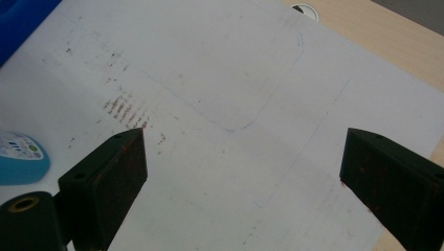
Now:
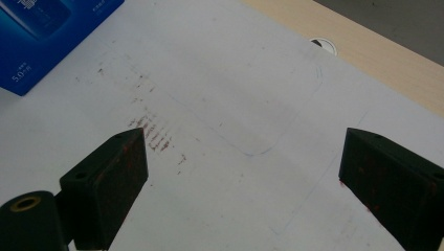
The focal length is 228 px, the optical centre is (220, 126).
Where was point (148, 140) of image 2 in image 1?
[125, 122]
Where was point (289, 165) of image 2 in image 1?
[271, 139]
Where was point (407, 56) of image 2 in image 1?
[392, 19]
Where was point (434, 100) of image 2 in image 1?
[416, 65]
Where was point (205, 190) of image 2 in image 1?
[187, 169]
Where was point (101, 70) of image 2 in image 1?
[69, 50]
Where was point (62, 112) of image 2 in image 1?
[31, 97]
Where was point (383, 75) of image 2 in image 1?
[367, 41]
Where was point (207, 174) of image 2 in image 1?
[188, 152]
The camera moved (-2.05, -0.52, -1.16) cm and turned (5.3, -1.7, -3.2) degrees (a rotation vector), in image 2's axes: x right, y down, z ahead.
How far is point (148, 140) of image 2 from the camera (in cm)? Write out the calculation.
In image 1: (125, 122)
Lens distortion: small
Without the rotation = (125, 122) rotated by (-5.3, 1.7, 3.2) degrees = (132, 138)
Shift in x = 132 - 148 = -16 px
Pixels from centre = 132 - 220 = -88 px
Depth = (focal length * move right - pixels from centre * move ahead) / shift = (228 * (-2.05) - (-88) * (-1.16)) / (-16) = (-467.4 - 102.08) / (-16) = -569.48 / (-16) = 35.6 cm
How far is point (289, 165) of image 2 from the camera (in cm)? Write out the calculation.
In image 1: (271, 139)
Lens distortion: small
Without the rotation = (271, 139) rotated by (-5.3, 1.7, 3.2) degrees = (277, 164)
Shift in x = 277 - 289 = -12 px
Pixels from centre = 277 - 220 = 57 px
Depth = (focal length * move right - pixels from centre * move ahead) / shift = (228 * (-2.05) - 57 * (-1.16)) / (-12) = (-467.4 - (-66.12)) / (-12) = -401.28 / (-12) = 33.4 cm
